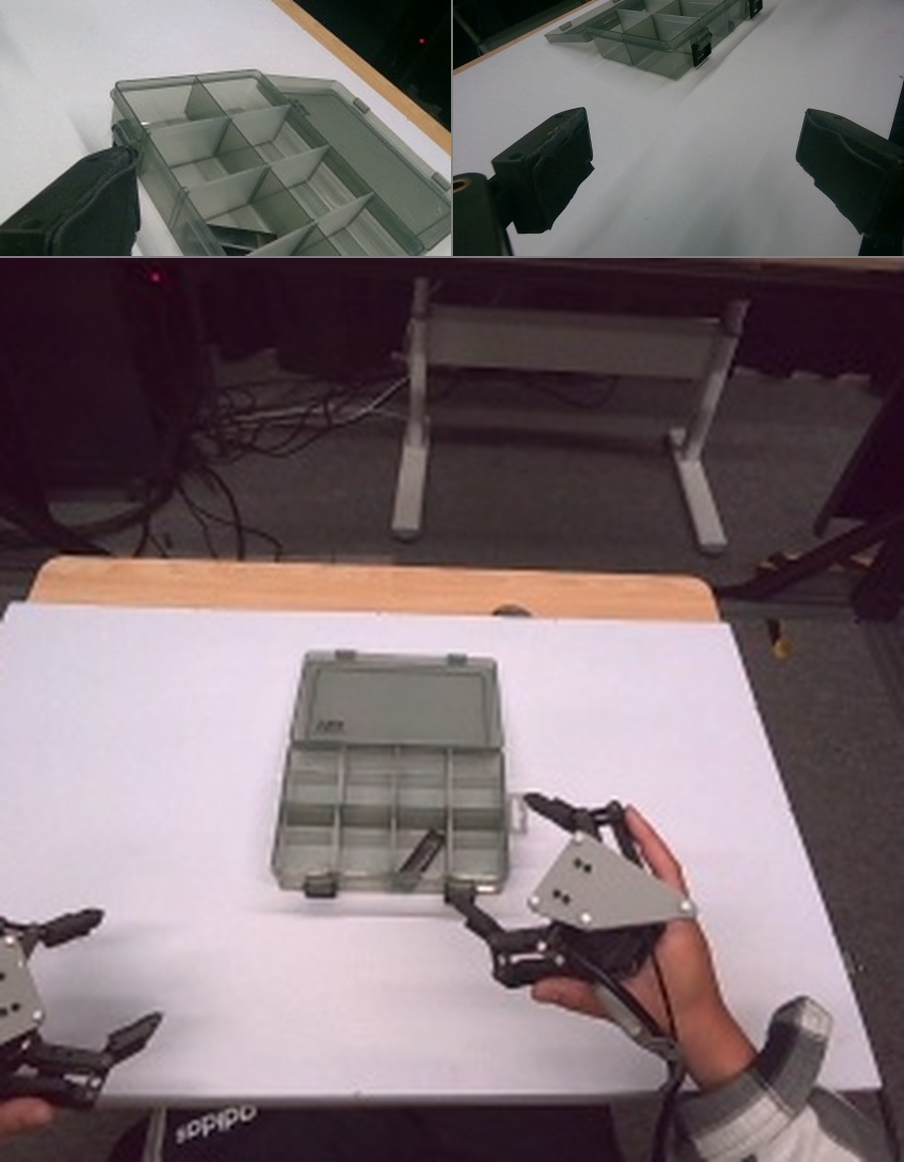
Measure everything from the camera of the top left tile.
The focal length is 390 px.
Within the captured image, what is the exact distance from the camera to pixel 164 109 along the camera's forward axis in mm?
305

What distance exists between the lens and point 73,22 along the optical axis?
386 millimetres

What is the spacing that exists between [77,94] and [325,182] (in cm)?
20.5

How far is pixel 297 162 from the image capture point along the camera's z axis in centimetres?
27.3

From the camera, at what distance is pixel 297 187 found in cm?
30.0

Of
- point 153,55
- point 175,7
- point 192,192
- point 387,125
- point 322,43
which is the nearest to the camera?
point 192,192

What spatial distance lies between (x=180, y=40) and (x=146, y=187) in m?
0.21

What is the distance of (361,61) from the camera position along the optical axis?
58.4 cm

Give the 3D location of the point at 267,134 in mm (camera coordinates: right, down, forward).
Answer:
(36, 5, 322)

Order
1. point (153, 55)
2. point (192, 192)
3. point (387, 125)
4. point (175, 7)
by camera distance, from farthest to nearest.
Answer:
1. point (175, 7)
2. point (387, 125)
3. point (153, 55)
4. point (192, 192)

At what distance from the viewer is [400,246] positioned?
0.835 feet

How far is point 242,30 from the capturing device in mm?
489

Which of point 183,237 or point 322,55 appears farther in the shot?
point 322,55

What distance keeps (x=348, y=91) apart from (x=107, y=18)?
0.27 m

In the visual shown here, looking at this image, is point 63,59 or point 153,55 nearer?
point 63,59

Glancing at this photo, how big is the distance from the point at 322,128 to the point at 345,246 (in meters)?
0.13

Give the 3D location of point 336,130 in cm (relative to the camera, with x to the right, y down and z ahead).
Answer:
(11.3, 0.3, 38.0)

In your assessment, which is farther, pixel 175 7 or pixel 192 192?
pixel 175 7

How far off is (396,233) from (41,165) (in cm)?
23.6

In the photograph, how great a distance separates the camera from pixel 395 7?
1.54 metres

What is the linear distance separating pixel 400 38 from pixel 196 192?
1630mm

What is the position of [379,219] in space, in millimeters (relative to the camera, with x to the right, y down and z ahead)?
(109, 65, 262)

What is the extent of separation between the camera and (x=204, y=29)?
1.508 feet
